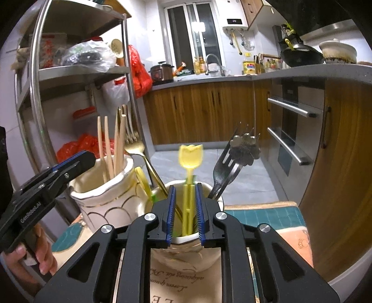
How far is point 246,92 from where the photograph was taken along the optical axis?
1.263 m

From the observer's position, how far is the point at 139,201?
0.132 m

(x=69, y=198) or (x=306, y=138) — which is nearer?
(x=69, y=198)

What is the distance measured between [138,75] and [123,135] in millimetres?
1358

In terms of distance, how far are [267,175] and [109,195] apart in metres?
1.207

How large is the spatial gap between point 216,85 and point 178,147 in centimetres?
82.8

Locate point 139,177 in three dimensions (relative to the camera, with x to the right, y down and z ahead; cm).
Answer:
(-4.4, 2.2, 12.8)

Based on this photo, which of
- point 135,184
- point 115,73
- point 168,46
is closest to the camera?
point 135,184

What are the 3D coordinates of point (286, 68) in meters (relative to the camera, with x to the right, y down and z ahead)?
(1.090, -0.934, 1.063)

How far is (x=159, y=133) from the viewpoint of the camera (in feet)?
5.464

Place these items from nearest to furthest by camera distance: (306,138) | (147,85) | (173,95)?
1. (306,138)
2. (147,85)
3. (173,95)

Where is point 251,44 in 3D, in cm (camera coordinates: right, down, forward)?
(87.5, -147.2, 137.0)

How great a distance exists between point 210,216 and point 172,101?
1.510 metres

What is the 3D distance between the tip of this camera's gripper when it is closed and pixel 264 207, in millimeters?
164

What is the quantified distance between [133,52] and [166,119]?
0.841 m

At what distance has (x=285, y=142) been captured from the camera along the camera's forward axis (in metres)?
0.657

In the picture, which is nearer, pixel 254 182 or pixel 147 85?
pixel 254 182

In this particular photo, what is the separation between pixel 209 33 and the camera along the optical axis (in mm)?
1541

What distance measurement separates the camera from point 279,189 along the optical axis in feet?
2.594

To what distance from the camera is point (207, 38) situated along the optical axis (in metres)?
1.591

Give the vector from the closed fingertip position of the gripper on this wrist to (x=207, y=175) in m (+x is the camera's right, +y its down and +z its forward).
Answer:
(0.185, 0.143, 1.084)

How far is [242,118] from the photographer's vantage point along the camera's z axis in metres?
1.396

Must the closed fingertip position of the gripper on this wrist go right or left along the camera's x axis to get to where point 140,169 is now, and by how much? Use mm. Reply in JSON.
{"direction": "left", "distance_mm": 45}

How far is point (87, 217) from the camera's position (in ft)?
0.361

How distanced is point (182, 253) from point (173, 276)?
0.265 feet

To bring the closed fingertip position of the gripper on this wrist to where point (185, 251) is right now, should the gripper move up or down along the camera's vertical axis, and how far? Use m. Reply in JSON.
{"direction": "down", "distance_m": 0.045}

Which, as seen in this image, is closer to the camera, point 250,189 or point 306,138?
point 306,138
